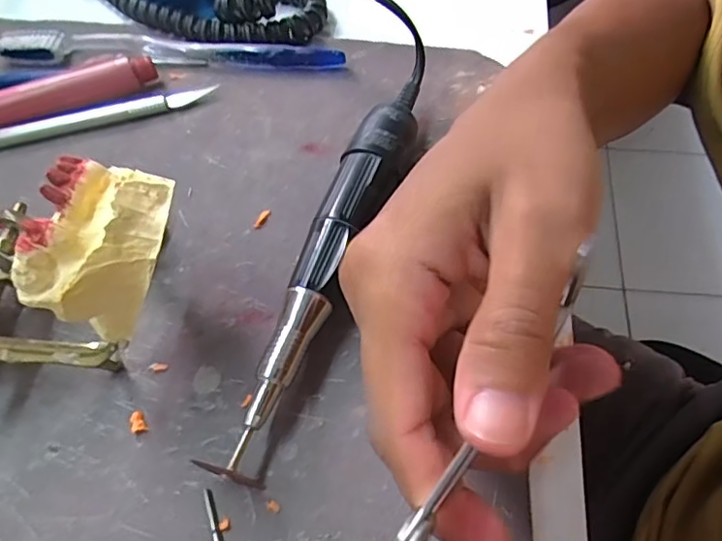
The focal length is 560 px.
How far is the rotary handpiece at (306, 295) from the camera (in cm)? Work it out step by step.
Edges: (413, 94), (225, 476)
Real span ~ 17.9 cm
Apparent span = sqrt((413 - 225)**2 + (476 - 94)**2) = 426 px
Distance from the camera = focal length * real span / apparent span = 560 * 17.9 / 426 = 23.5 cm
